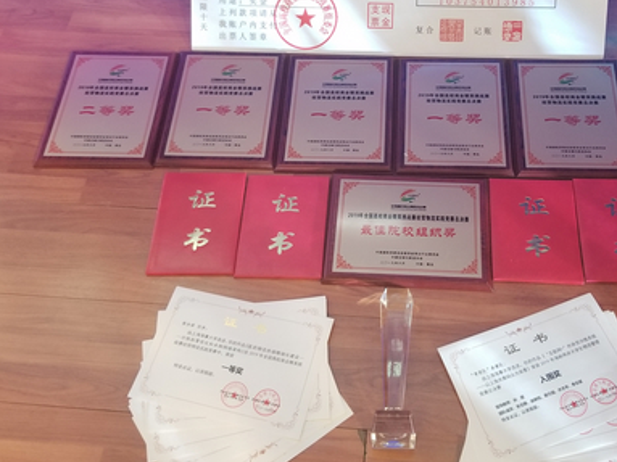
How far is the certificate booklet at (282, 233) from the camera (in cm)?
146.6
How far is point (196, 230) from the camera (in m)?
1.47
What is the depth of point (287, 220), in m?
1.46
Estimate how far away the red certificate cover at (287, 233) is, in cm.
146.6
